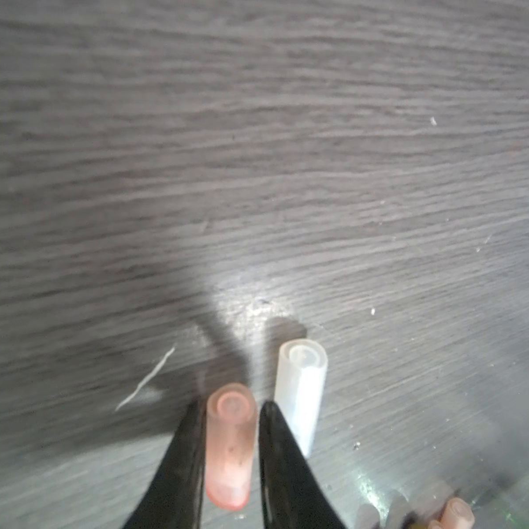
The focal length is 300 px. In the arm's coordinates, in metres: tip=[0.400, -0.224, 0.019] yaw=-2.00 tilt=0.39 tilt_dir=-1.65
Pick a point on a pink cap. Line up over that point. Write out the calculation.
Pink cap: at (230, 457)
Where the gripper would land: (227, 423)
Offset right in the image ~ -0.001 m
Offset up in the image ~ -0.006 m
Image right, in the arm's axes = (cos(yaw), sin(yaw)) = (cos(-2.00), sin(-2.00)) = (-0.416, -0.909)
Image up, in the arm's axes = (-sin(yaw), cos(yaw)) = (0.909, -0.416)
Move = offset right * image right + offset up * image up = -0.001 * (-0.416, -0.909) + (-0.006) * (0.909, -0.416) = (-0.005, 0.003) m
Goal = tip + move = (0.400, -0.224) + (-0.005, 0.003) = (0.395, -0.221) m
Distance to move = sqrt((-0.005)**2 + 0.003**2) = 0.006 m
Lined up to begin with (within 0.02 m)? 0.006 < 0.02, so yes
